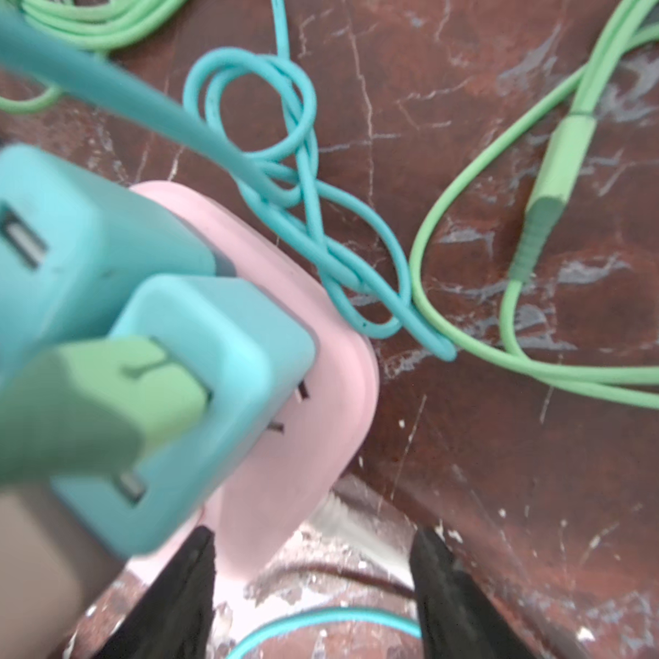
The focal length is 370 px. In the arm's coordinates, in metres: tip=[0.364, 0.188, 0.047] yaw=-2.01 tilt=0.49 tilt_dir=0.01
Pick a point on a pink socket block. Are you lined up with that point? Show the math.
Pink socket block: at (296, 456)
Where the gripper would land: (310, 528)
Gap right in the picture ≈ -0.004 m
Gap up in the picture ≈ 0.019 m
Picture right, in the arm's axes = (cos(yaw), sin(yaw)) = (cos(-2.01), sin(-2.01)) = (-0.425, -0.905)
Picture up, in the arm's axes = (-sin(yaw), cos(yaw)) = (0.905, -0.425)
Move = gap right × picture right + gap up × picture up = -0.004 × (-0.425, -0.905) + 0.019 × (0.905, -0.425) = (0.019, -0.004) m
Target = tip + move = (0.364, 0.188) + (0.019, -0.004) = (0.383, 0.184) m
Distance to move = √(0.019² + (-0.004)²) = 0.019 m
Lined up (within 0.02 m)? 0.019 < 0.02, so yes
